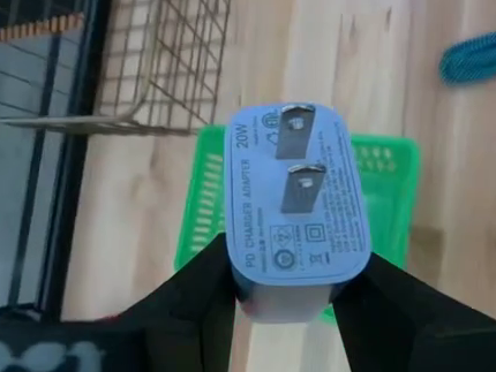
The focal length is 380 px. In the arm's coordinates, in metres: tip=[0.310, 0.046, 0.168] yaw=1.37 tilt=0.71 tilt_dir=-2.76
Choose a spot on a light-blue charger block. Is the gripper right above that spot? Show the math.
Light-blue charger block: pixel (293, 202)
Spot straight below the gripper: (287, 253)
Error right in the picture ≈ 0.015 m
Error up in the picture ≈ 0.008 m
Picture right, in the arm's axes = (cos(yaw), sin(yaw)) = (cos(1.37), sin(1.37)) = (0.199, 0.980)
Picture up, in the arm's axes = (-sin(yaw), cos(yaw)) = (-0.980, 0.199)
Move = error right × picture right + error up × picture up = 0.015 × (0.199, 0.980) + 0.008 × (-0.980, 0.199) = (-0.005, 0.016) m
New position = tip + move = (0.310, 0.046) + (-0.005, 0.016) = (0.305, 0.062) m
Length of the move = √((-0.005)² + 0.016²) = 0.017 m
Lined up (within 0.02 m)? 0.017 < 0.02, so yes
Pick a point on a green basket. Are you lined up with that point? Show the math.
Green basket: pixel (388, 160)
Spot straight below the gripper: (287, 253)
Error right in the picture ≈ 0.019 m
Error up in the picture ≈ 0.064 m
Picture right, in the arm's axes = (cos(yaw), sin(yaw)) = (cos(1.37), sin(1.37)) = (0.199, 0.980)
Picture up, in the arm's axes = (-sin(yaw), cos(yaw)) = (-0.980, 0.199)
Move = error right × picture right + error up × picture up = 0.019 × (0.199, 0.980) + 0.064 × (-0.980, 0.199) = (-0.059, 0.031) m
New position = tip + move = (0.310, 0.046) + (-0.059, 0.031) = (0.251, 0.077) m
Length of the move = √((-0.059)² + 0.031²) = 0.067 m
Lined up (within 0.02 m)? 0.067 ≥ 0.02, so no
